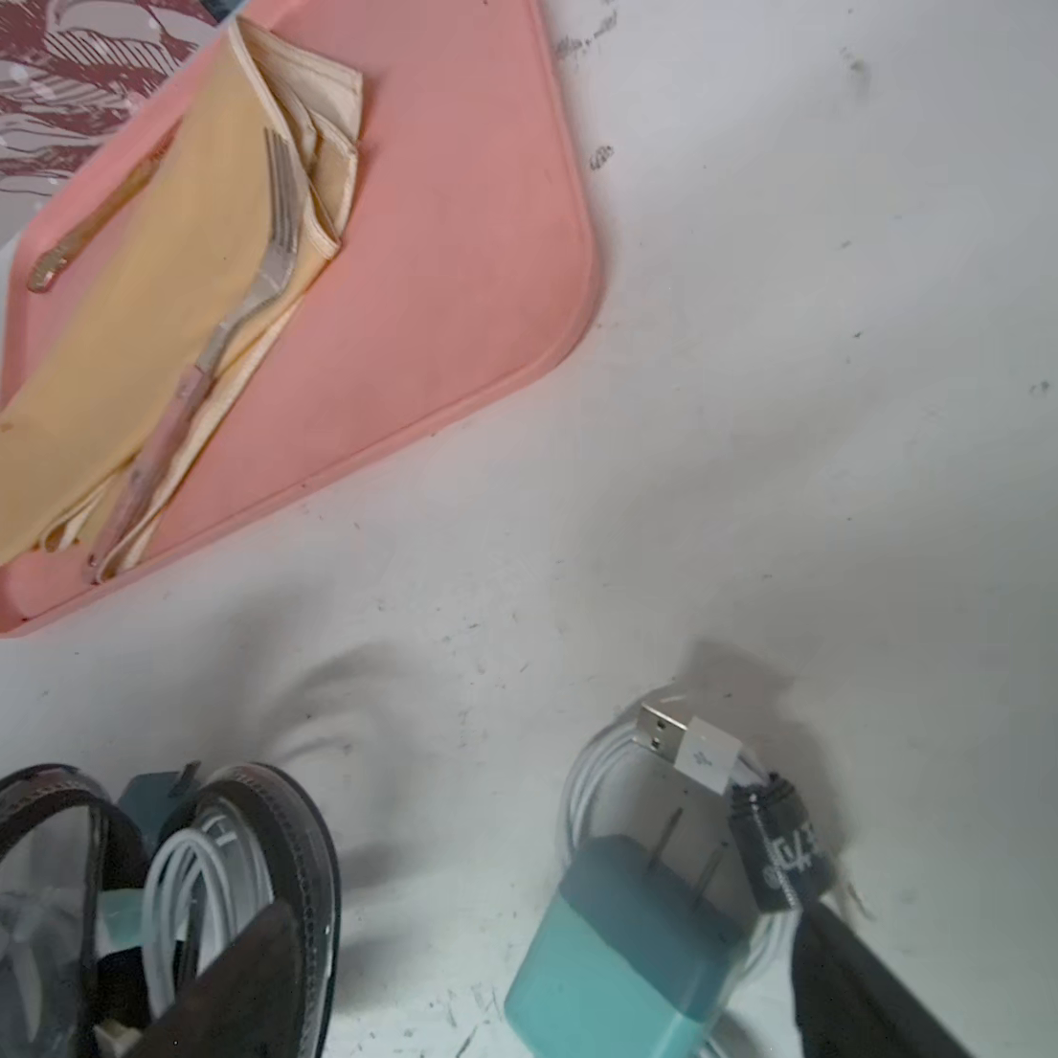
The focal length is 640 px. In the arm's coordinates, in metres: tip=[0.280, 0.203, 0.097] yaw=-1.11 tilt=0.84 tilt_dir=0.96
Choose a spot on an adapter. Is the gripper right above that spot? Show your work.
Adapter: pixel (625, 977)
Spot straight below the gripper: (704, 851)
Gap right in the picture ≈ -0.010 m
Gap up in the picture ≈ -0.020 m
Picture right, in the arm's axes = (cos(yaw), sin(yaw)) = (cos(-1.11), sin(-1.11)) = (0.445, -0.896)
Picture up, in the arm's axes = (-sin(yaw), cos(yaw)) = (0.896, 0.445)
Move = gap right · picture right + gap up · picture up = -0.010 · (0.445, -0.896) + (-0.020) · (0.896, 0.445) = (-0.022, 0.000) m
Goal = tip + move = (0.280, 0.203) + (-0.022, 0.000) = (0.258, 0.203) m
Distance to move = √((-0.022)² + 0.000²) = 0.022 m
Lined up (within 0.02 m)? 0.022 ≥ 0.02, so no
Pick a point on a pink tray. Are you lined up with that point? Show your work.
Pink tray: pixel (527, 297)
Spot straight below the gripper: (704, 851)
Gap right in the picture ≈ -0.052 m
Gap up in the picture ≈ 0.170 m
Picture right, in the arm's axes = (cos(yaw), sin(yaw)) = (cos(-1.11), sin(-1.11)) = (0.445, -0.896)
Picture up, in the arm's axes = (-sin(yaw), cos(yaw)) = (0.896, 0.445)
Move = gap right · picture right + gap up · picture up = -0.052 · (0.445, -0.896) + 0.170 · (0.896, 0.445) = (0.129, 0.122) m
Goal = tip + move = (0.280, 0.203) + (0.129, 0.122) = (0.409, 0.325) m
Distance to move = √(0.129² + 0.122²) = 0.178 m
Lined up (within 0.02 m)? 0.178 ≥ 0.02, so no
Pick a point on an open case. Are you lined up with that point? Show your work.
Open case: pixel (277, 824)
Spot straight below the gripper: (704, 851)
Gap right in the picture ≈ -0.098 m
Gap up in the picture ≈ 0.006 m
Picture right, in the arm's axes = (cos(yaw), sin(yaw)) = (cos(-1.11), sin(-1.11)) = (0.445, -0.896)
Picture up, in the arm's axes = (-sin(yaw), cos(yaw)) = (0.896, 0.445)
Move = gap right · picture right + gap up · picture up = -0.098 · (0.445, -0.896) + 0.006 · (0.896, 0.445) = (-0.038, 0.090) m
Goal = tip + move = (0.280, 0.203) + (-0.038, 0.090) = (0.242, 0.293) m
Distance to move = √((-0.038)² + 0.090²) = 0.098 m
Lined up (within 0.02 m)? 0.098 ≥ 0.02, so no
